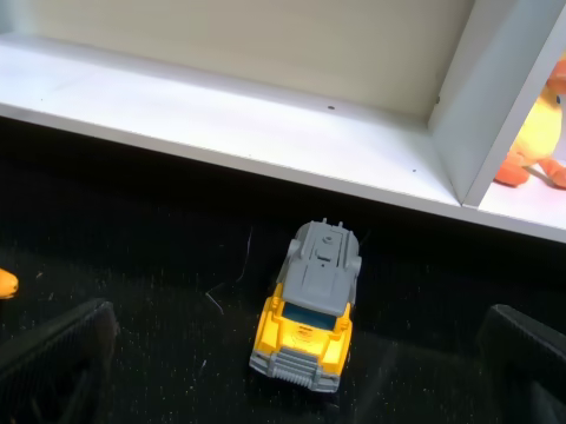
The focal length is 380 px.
What's the camera's distance to the spot at (244,299) (m)? 0.297 meters or so.
Which of the spot at (451,31) or the spot at (464,373) is the shorter distance from the camera? The closer one is the spot at (464,373).
The spot at (498,273) — depth (m)? The camera is 0.376 meters from the spot at (498,273).
Where along the depth axis is the spot at (546,147), counting from the camera (m)? About 0.334 meters from the camera.
Could you estimate how far the spot at (313,108) is from the camera (m)? It's about 0.413 meters away.
